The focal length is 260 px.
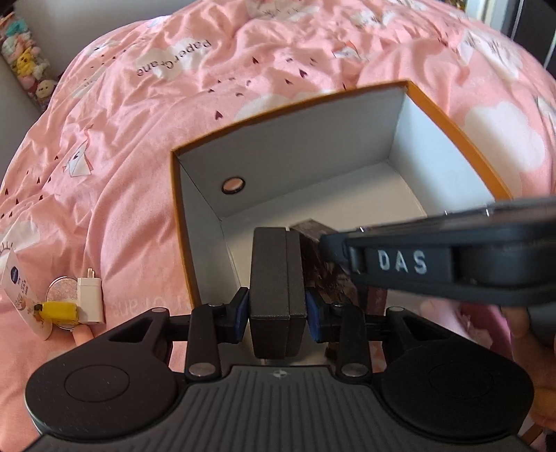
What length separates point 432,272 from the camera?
0.059 metres

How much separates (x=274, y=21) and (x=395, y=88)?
0.449 metres

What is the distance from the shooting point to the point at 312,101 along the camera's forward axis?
0.600 ft

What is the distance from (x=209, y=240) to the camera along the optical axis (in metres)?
0.204

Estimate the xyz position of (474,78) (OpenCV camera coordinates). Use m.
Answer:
(0.246, -0.195, 0.213)

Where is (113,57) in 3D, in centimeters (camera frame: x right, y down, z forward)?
(-50.4, -53.5, 53.2)

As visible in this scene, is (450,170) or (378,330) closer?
(378,330)

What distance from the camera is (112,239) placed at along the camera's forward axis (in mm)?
256

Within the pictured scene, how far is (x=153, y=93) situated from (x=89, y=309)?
375mm

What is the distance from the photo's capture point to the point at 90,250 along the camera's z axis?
0.262 metres

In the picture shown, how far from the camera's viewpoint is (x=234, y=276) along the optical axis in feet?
0.802

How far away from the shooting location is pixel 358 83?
12.73 inches

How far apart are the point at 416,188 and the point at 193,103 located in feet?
0.984

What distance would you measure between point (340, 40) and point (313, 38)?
0.057 m

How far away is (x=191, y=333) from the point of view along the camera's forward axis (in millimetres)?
78

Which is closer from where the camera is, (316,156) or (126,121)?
(316,156)

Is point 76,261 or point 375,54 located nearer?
point 76,261

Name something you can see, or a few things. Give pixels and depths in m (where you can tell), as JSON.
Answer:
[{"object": "open orange-rimmed cardboard box", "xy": [181, 222], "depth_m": 0.150}, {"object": "white charger", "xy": [89, 298], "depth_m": 0.239}, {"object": "round pink compact", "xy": [62, 288], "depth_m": 0.249}, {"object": "white card", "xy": [17, 278]}, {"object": "photo card box", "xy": [326, 274], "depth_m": 0.160}, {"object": "dark grey case", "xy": [276, 278], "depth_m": 0.138}]
